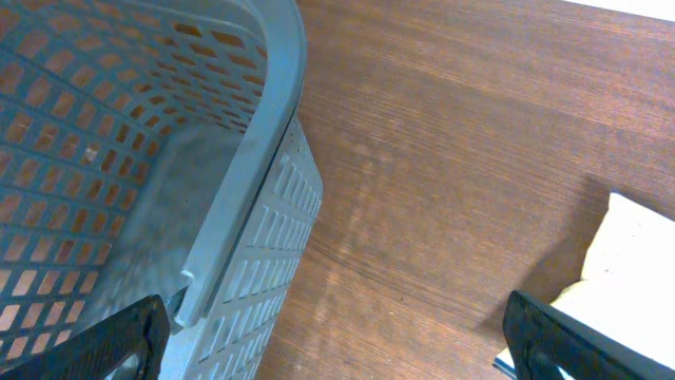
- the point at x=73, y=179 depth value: 353 millimeters
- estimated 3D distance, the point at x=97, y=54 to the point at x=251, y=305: 271 millimeters
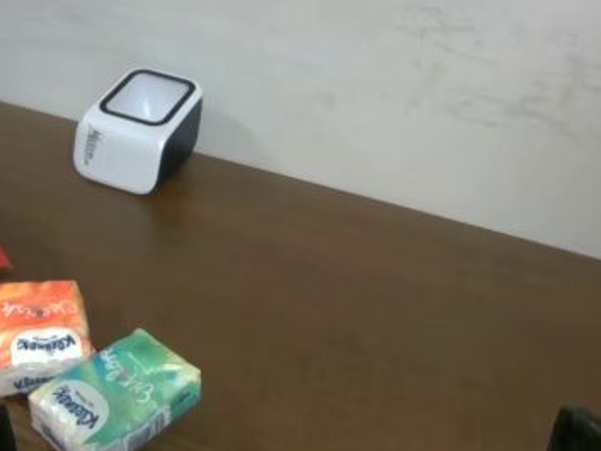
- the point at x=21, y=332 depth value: 297 millimeters
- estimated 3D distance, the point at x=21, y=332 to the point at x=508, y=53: 492 millimeters
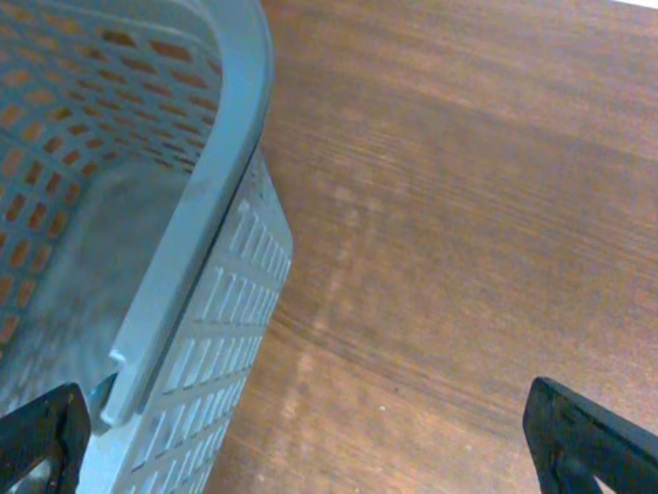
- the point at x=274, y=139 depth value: 467 millimeters
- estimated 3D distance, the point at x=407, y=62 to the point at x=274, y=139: 159 millimeters
